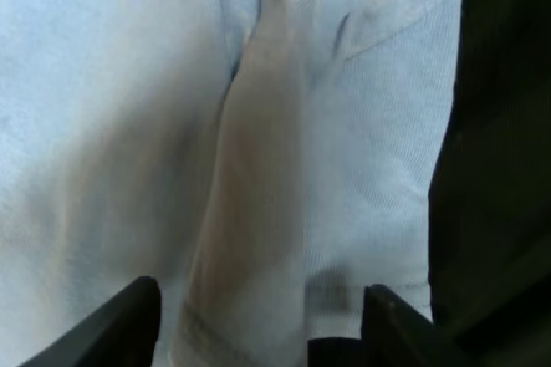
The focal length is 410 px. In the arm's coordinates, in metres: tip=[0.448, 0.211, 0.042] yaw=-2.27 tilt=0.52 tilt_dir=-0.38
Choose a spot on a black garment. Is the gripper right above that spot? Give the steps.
Black garment: at (546, 192)
Where the gripper would land: (262, 299)
Offset right in the picture ≈ 0.080 m
Offset up in the picture ≈ 0.024 m
Picture right, in the arm's axes = (cos(yaw), sin(yaw)) = (cos(-2.27), sin(-2.27)) = (-0.644, -0.765)
Picture up, in the arm's axes = (-sin(yaw), cos(yaw)) = (0.765, -0.644)
Move = offset right × picture right + offset up × picture up = 0.080 × (-0.644, -0.765) + 0.024 × (0.765, -0.644) = (-0.033, -0.077) m
Target = tip + move = (0.448, 0.211) + (-0.033, -0.077) = (0.415, 0.134) m
Length of the move = √((-0.033)² + (-0.077)²) = 0.084 m
Lined up (within 0.02 m)? 0.084 ≥ 0.02, so no
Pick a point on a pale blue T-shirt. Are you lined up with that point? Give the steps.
Pale blue T-shirt: at (157, 107)
Where the gripper would land: (262, 299)
Offset right in the picture ≈ -0.036 m
Offset up in the picture ≈ 0.048 m
Picture right, in the arm's axes = (cos(yaw), sin(yaw)) = (cos(-2.27), sin(-2.27)) = (-0.644, -0.765)
Picture up, in the arm's axes = (-sin(yaw), cos(yaw)) = (0.765, -0.644)
Move = offset right × picture right + offset up × picture up = -0.036 × (-0.644, -0.765) + 0.048 × (0.765, -0.644) = (0.060, -0.003) m
Target = tip + move = (0.448, 0.211) + (0.060, -0.003) = (0.508, 0.208) m
Length of the move = √(0.060² + (-0.003)²) = 0.060 m
Lined up (within 0.02 m)? 0.060 ≥ 0.02, so no
